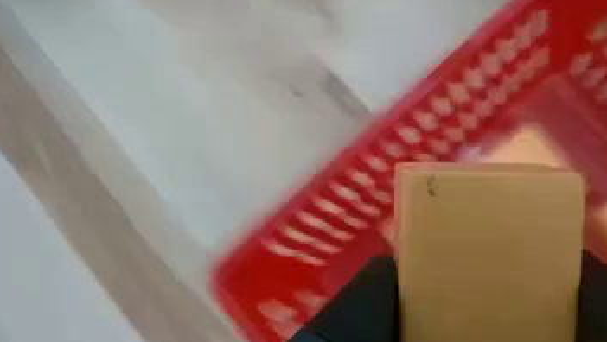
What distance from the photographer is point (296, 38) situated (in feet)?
0.772

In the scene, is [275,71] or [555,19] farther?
[275,71]

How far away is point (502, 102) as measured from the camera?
201mm

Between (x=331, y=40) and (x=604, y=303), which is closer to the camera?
(x=604, y=303)

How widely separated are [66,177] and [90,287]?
0.155 feet

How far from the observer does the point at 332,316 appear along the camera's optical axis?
0.079 m

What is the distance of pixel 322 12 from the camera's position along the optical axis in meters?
0.234

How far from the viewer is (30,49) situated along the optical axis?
26.8 cm

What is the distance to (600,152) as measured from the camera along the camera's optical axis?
192 mm

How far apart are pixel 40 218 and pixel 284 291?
0.412ft

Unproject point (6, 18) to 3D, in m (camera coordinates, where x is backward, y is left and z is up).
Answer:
(-0.274, 0.128, 0.067)

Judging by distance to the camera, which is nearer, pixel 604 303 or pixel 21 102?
pixel 604 303

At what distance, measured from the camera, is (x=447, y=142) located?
0.198m

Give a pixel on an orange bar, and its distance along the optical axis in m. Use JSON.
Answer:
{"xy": [486, 294], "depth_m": 0.083}

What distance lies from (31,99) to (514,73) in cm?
20.1

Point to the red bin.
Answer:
[367, 251]

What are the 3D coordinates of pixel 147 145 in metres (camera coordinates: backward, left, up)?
(-0.246, 0.062, 0.010)

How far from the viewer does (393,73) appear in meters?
0.222

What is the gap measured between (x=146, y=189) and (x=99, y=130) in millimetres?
33
